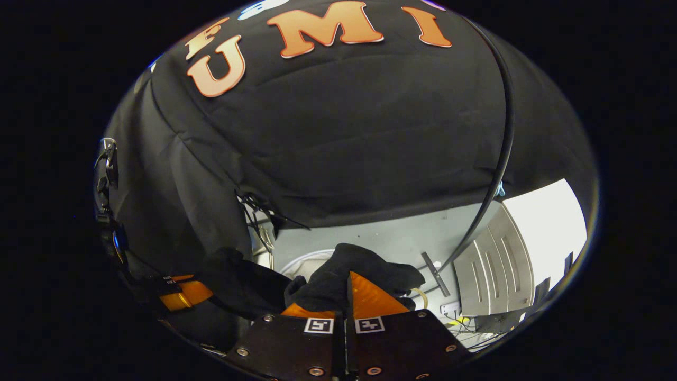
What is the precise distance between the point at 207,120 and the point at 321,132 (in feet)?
1.813

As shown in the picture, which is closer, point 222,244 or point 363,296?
point 363,296

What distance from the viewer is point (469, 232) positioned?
0.388m

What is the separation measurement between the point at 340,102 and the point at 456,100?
1.644 feet

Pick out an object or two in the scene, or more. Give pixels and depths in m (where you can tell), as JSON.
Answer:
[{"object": "garment", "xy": [354, 267]}, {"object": "laundry hamper", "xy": [299, 264], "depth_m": 0.547}, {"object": "thin black pole", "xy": [506, 133]}, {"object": "ribbed grey panel", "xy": [494, 275]}, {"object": "grey floor", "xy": [370, 238], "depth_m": 1.164}]

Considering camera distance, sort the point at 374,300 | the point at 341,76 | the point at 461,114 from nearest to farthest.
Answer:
the point at 374,300
the point at 341,76
the point at 461,114

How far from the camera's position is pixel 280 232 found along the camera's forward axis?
52.06 inches

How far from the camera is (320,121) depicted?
60.4cm

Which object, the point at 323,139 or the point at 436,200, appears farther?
the point at 436,200

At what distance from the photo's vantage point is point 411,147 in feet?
2.310

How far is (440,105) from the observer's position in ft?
1.686

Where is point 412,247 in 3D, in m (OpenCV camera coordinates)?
(0.496, 0.410, 1.031)

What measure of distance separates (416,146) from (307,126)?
49.7 centimetres

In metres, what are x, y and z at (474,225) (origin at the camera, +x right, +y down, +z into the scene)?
(0.380, 0.100, 0.359)

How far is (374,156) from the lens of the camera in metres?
0.749

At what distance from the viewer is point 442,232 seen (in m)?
1.034

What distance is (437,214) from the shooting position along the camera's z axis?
3.759 ft

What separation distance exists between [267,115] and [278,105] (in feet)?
0.228
